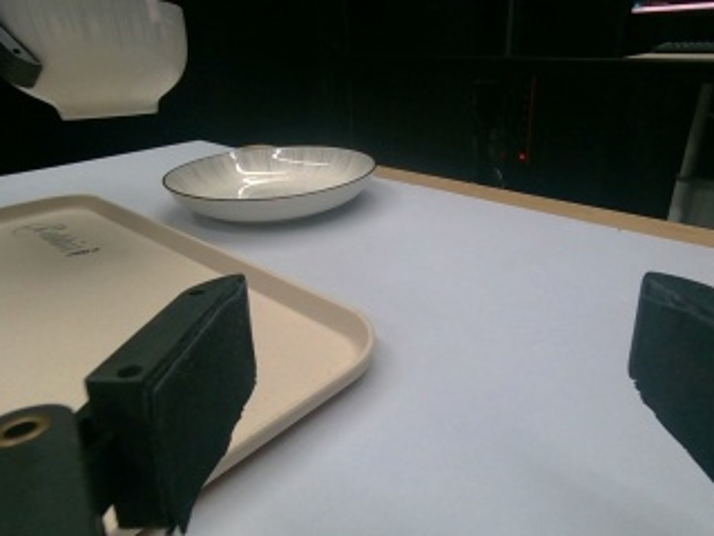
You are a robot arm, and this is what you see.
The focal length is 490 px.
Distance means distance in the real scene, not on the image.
Input: How long would a straight line from the spot at pixel column 402, row 403 to the spot at pixel column 65, row 45 be? Answer in a sentence.
Output: The distance separating the spot at pixel column 402, row 403 and the spot at pixel column 65, row 45 is roughly 26.2 centimetres.
Input: What's the range from the camera to the spot at pixel column 402, row 403? Answer in a sentence.
Output: Looking through the camera, the spot at pixel column 402, row 403 is about 19.5 centimetres away.
Input: Which one is more in the foreground, the spot at pixel column 65, row 45 or the spot at pixel column 514, row 434? Answer in a sentence.
Output: Of the spot at pixel column 65, row 45 and the spot at pixel column 514, row 434, the one in front from the camera's view is the spot at pixel column 514, row 434.
Input: whats closer to the camera the spot at pixel column 166, row 65 or the spot at pixel column 233, row 211
Answer in a sentence.
Output: Of the spot at pixel column 166, row 65 and the spot at pixel column 233, row 211, the lower depth value goes to the spot at pixel column 166, row 65.
Input: what depth is the spot at pixel column 422, row 307 at
Answer in a sentence.
Output: The distance between the lens and the spot at pixel column 422, row 307 is 26.1 centimetres.
Input: Tell me the distance from the viewpoint to the spot at pixel column 204, row 159. Answer in a sentence.
Output: The distance between the lens and the spot at pixel column 204, row 159 is 46.3 centimetres.
